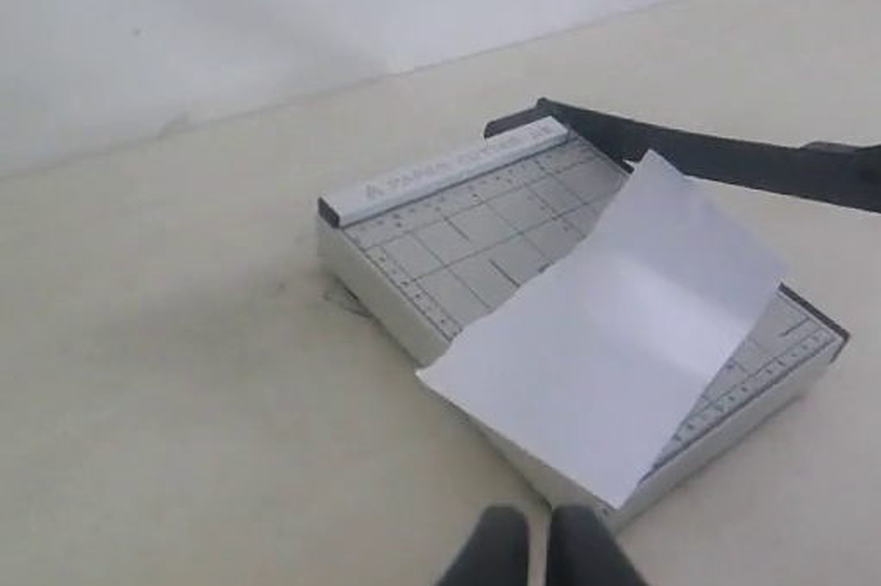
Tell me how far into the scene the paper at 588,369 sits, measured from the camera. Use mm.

390 mm.

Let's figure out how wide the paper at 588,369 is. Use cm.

10.3 cm.

